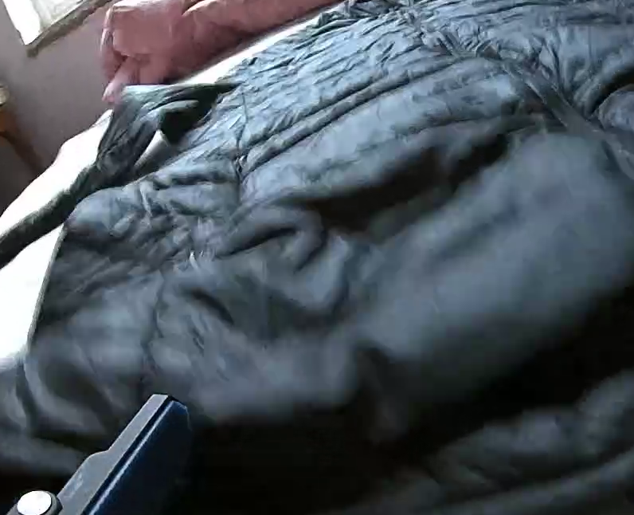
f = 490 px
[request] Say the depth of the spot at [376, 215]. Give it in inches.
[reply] Approximately 6.8 in.
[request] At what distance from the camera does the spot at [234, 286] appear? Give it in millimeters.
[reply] I'd estimate 167 mm.
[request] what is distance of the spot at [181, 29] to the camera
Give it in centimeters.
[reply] Depth: 98.2 cm.
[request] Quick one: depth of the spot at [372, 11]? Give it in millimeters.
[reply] Roughly 587 mm from the viewpoint.
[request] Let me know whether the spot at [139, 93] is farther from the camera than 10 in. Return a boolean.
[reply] true
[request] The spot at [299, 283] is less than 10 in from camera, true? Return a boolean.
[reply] true
